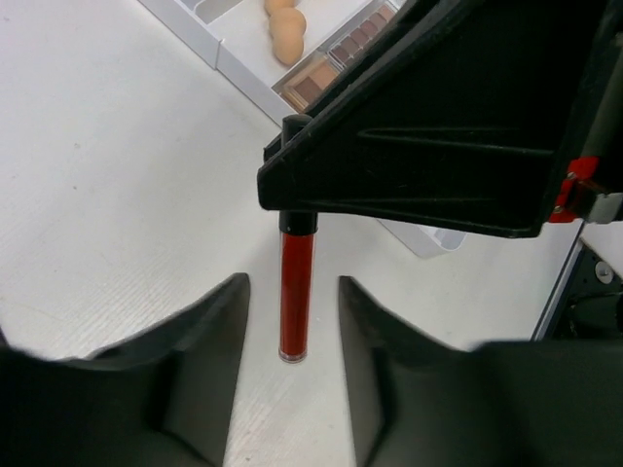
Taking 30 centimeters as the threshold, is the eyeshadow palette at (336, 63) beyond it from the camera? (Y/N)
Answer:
Y
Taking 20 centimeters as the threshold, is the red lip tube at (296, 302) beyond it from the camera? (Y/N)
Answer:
N
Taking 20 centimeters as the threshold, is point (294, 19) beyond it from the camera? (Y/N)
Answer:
Y
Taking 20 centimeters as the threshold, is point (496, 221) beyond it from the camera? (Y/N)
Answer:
N
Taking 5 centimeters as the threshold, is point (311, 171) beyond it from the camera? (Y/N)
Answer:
Y
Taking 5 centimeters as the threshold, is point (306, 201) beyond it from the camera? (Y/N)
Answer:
Y
